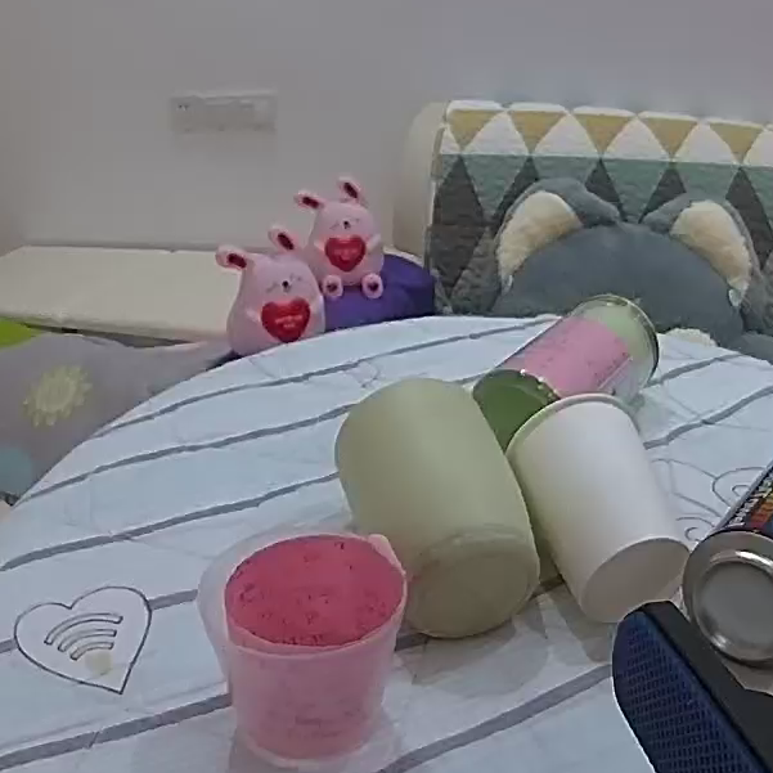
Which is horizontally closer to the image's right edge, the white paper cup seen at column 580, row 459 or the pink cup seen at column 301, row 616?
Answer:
the white paper cup
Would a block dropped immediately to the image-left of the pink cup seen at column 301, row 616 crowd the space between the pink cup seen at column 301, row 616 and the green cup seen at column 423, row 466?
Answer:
no
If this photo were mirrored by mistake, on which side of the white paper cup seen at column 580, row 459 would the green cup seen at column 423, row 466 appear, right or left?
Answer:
right
